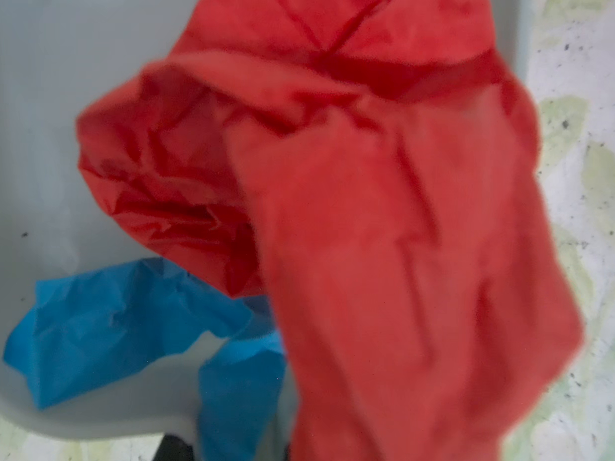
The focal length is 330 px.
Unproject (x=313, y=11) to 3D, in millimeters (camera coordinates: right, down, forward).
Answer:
(1, -37, 61)

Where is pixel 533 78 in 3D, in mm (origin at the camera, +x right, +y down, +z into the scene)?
(101, -66, 176)

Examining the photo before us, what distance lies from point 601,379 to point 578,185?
9.1 centimetres

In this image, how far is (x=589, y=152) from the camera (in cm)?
19.0

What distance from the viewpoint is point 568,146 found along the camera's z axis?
0.608ft

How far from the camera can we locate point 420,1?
6.4 cm

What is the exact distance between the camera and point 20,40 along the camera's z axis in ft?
0.298

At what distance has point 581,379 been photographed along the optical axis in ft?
0.648

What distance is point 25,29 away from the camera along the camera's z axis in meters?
0.091

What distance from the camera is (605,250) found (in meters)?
0.197

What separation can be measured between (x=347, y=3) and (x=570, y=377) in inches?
8.08

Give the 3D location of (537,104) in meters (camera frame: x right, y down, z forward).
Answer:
(0.103, -0.055, 0.178)

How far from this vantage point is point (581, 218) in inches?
7.50

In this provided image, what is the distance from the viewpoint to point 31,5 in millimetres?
91

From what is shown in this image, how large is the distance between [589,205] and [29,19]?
248 millimetres
